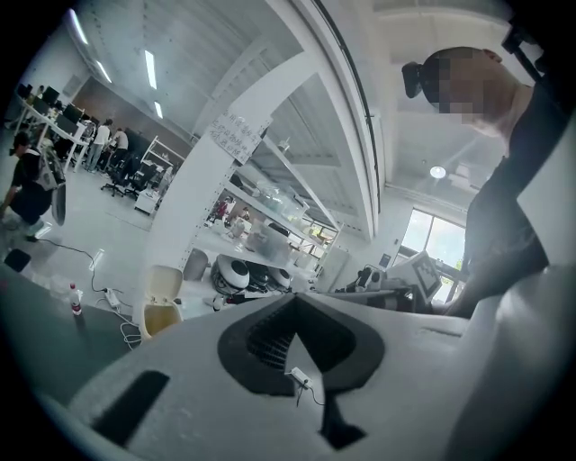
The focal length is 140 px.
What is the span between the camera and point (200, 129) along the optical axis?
3081mm

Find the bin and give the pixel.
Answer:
[160, 306]

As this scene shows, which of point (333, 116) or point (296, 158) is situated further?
point (296, 158)

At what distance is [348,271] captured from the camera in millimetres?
4447

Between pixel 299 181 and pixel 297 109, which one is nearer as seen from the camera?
pixel 299 181

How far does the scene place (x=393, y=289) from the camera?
140 millimetres

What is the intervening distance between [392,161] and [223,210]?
599.5 cm

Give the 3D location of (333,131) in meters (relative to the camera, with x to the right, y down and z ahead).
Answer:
(0.502, -1.140, 1.361)

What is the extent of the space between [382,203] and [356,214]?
2.16m

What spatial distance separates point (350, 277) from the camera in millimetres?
4363

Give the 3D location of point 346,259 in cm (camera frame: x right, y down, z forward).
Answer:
(199.6, 112.6, 455.7)

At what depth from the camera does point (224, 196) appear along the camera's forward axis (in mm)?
4290

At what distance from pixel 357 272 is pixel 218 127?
5.07 meters

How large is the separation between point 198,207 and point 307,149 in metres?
2.28

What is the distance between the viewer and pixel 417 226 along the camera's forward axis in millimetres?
3934

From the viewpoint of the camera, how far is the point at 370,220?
3.40 metres

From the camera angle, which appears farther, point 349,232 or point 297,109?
point 349,232

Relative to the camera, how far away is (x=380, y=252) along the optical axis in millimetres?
4212
